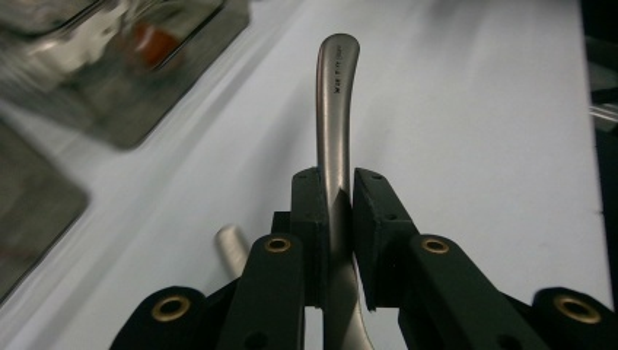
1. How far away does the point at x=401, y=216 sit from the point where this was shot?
7.6 cm
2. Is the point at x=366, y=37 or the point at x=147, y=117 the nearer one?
the point at x=147, y=117
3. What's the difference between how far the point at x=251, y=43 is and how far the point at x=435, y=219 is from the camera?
6.8 cm
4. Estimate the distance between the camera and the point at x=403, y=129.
20.6 cm
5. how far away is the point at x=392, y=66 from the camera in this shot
23.7 cm
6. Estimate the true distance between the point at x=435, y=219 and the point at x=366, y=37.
15.9 cm
